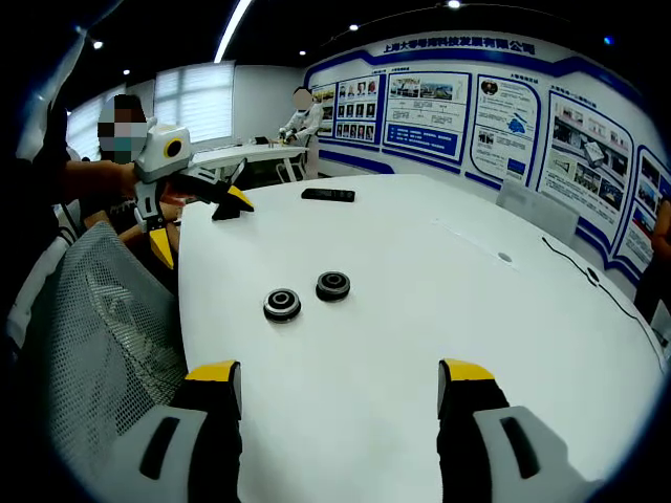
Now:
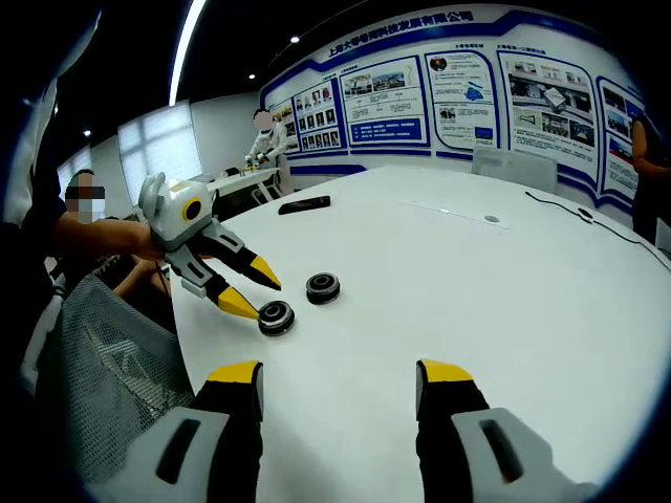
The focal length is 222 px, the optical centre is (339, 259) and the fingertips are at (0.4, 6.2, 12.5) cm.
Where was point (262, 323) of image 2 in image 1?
[268, 308]
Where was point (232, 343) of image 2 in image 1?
[234, 320]
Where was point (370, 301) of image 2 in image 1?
[376, 309]
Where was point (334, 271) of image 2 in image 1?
[347, 272]
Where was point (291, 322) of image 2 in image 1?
[296, 313]
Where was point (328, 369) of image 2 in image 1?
[325, 368]
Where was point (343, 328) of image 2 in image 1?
[347, 330]
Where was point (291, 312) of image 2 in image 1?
[299, 304]
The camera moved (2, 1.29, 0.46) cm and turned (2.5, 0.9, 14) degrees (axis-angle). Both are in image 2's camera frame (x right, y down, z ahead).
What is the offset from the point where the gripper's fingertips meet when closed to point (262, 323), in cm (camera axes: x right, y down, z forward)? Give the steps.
In image 1: (268, 308)
Lens distortion: too large to triangulate
Estimated depth ≈ 22.6 cm
Right of the camera ≈ -8.5 cm
Down from the camera ≈ 7.0 cm
From the fingertips = (right, down, depth) − fingertips = (-8.5, 7.0, 22.6) − (0.4, 6.2, 12.5) = (-8.9, 0.8, 10.1) cm
Between the fingers? no
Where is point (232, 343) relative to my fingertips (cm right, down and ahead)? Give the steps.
In image 1: (234, 320)
Lens distortion: too large to triangulate
Estimated depth ≈ 22.4 cm
Right of the camera ≈ -12.5 cm
Down from the camera ≈ 9.8 cm
From the fingertips = (right, down, depth) − fingertips = (-12.5, 9.8, 22.4) − (0.4, 6.2, 12.5) = (-12.9, 3.6, 9.9) cm
Between the fingers? no
